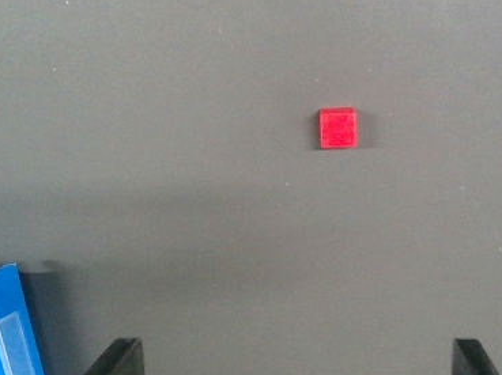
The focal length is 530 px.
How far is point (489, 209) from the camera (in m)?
0.578
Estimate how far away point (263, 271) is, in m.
0.598
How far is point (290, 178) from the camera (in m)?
0.573
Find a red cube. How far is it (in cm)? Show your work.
Location: (338, 122)
Edge pixels: (338, 108), (338, 147)
Apparent size = 147 - 108 = 39 px
Actual size: about 4.1 cm
Distance from the camera = focal length * actual size / apparent size = 530 * 4.1 / 39 = 55.7 cm
